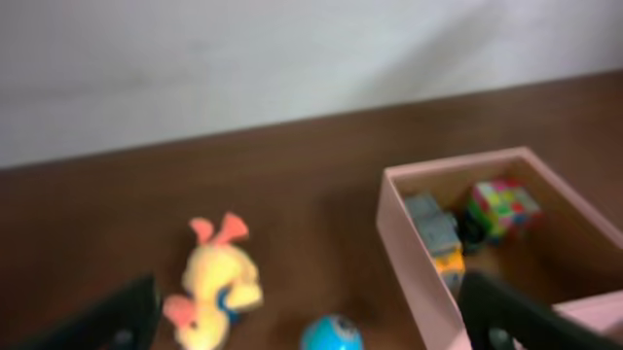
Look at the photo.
Prompt: Question for the scene: gripper goes 500 millimeters ahead in its facing direction — is the box located at <561, 265> still beyond it?
Response: Nope.

Prompt: For alignment with the box located at <561, 265>, what lateral step should the arm take? Answer in millimeters. No need to be exact. Digits only. Positive means right.
Response: 288

